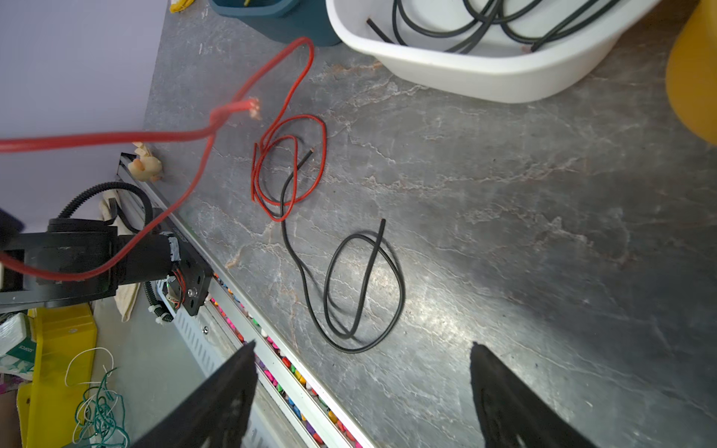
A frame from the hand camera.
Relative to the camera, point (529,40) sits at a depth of 149 mm.
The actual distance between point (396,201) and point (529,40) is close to 123 mm.
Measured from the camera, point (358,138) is 217 mm away.
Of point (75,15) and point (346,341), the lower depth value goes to point (346,341).
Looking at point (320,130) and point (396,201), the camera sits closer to point (396,201).
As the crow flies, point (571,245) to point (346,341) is 174 mm.
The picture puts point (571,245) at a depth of 139 mm.
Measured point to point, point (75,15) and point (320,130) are 508 mm apart.
